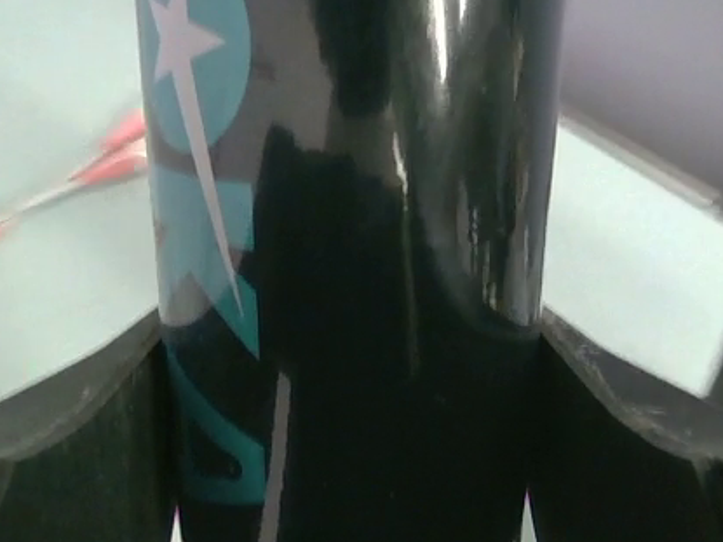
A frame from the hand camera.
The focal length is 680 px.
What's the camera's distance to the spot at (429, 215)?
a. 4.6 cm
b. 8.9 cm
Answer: b
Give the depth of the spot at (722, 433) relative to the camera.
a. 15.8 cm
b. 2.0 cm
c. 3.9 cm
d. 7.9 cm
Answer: d
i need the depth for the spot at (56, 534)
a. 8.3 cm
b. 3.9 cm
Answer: a
